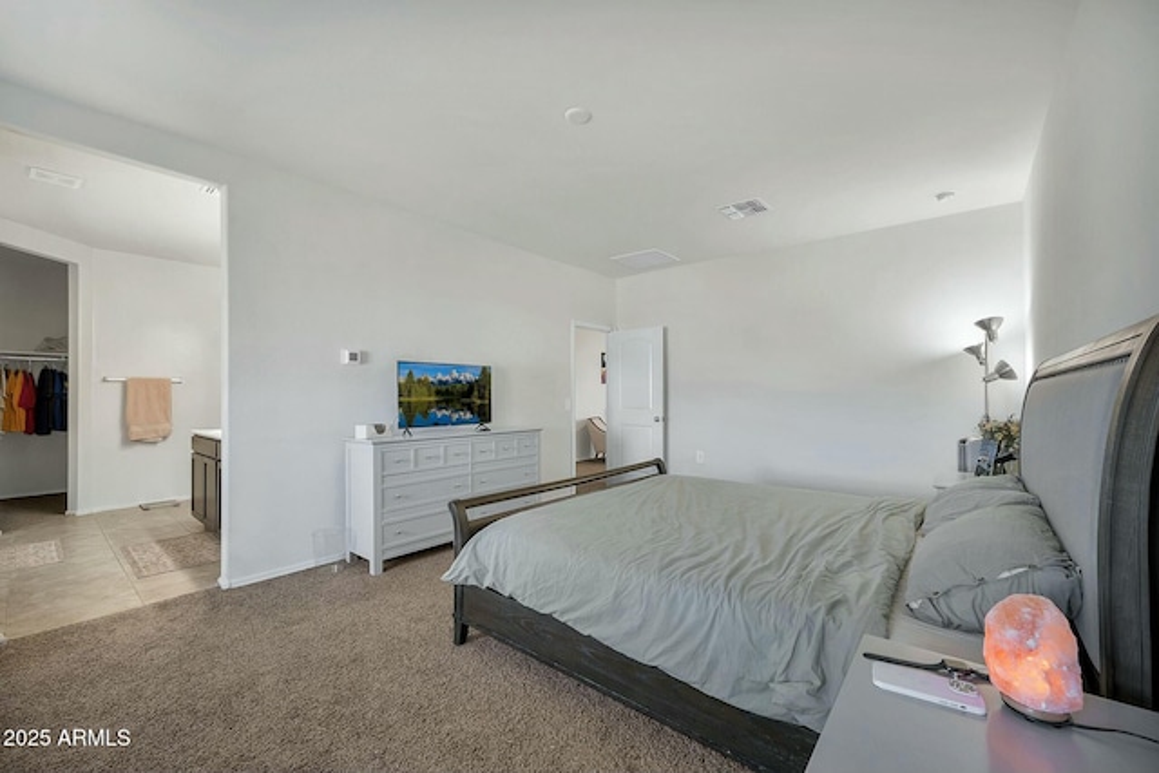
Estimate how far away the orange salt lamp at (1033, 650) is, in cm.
81.2
